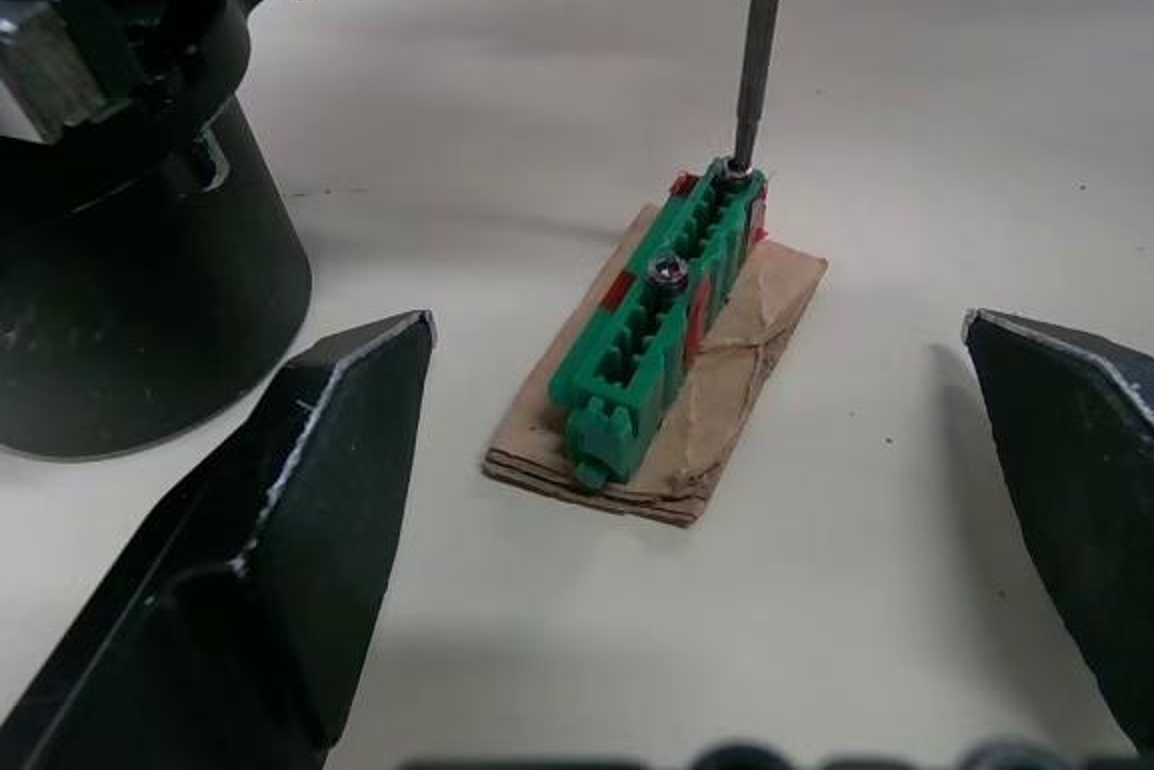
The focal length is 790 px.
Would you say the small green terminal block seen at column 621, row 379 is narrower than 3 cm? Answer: yep
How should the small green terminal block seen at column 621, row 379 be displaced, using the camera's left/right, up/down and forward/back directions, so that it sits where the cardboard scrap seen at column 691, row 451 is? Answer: right by 0.9 cm, then down by 0.9 cm, then forward by 0.2 cm
